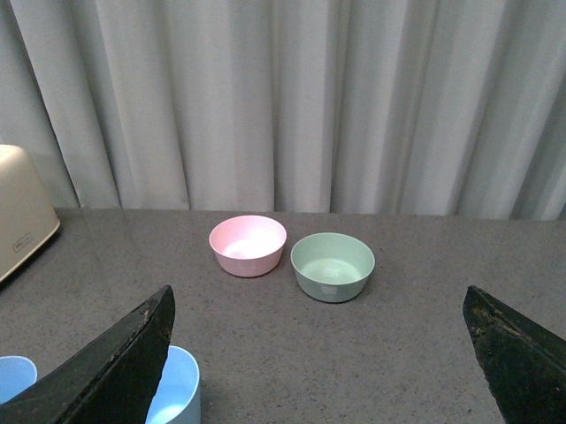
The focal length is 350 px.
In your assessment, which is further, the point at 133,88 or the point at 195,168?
the point at 195,168

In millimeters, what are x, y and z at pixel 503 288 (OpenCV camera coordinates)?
(322, 106, 511)

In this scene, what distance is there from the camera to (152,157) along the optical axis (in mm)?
661

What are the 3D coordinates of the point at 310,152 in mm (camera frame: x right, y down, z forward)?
(50, -119, 654)

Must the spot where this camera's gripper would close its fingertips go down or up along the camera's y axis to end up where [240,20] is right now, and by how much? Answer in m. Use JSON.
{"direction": "up", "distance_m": 0.321}

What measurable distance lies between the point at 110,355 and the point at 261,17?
580mm

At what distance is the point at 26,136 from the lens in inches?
25.17

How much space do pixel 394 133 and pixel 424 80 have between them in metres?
0.10

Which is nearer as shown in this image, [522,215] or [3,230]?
[3,230]

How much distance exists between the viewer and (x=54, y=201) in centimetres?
71.9

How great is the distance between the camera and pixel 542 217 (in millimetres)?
702

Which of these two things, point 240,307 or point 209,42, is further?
point 209,42

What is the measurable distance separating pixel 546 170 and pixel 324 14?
0.52 m

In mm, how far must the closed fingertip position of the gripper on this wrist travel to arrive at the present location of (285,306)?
395

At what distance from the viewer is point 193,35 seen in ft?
1.84

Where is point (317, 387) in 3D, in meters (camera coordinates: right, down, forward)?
(0.036, 0.185, 0.378)

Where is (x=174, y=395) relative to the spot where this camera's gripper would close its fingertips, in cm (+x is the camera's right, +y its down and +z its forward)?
(-11.8, 15.9, 25.3)

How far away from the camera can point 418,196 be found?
72.2 cm

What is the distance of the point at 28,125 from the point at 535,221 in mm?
966

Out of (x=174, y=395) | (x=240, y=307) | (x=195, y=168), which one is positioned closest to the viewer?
(x=174, y=395)

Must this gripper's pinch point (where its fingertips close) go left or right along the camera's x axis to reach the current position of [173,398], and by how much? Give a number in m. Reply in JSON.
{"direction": "left", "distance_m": 0.119}

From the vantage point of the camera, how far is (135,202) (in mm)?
724

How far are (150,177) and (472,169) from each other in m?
0.63

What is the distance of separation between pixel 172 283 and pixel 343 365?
0.894ft

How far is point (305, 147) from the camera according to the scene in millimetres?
652

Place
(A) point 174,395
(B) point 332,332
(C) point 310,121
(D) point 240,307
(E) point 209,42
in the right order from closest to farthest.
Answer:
1. (A) point 174,395
2. (B) point 332,332
3. (D) point 240,307
4. (E) point 209,42
5. (C) point 310,121

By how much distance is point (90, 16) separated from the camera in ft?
1.80
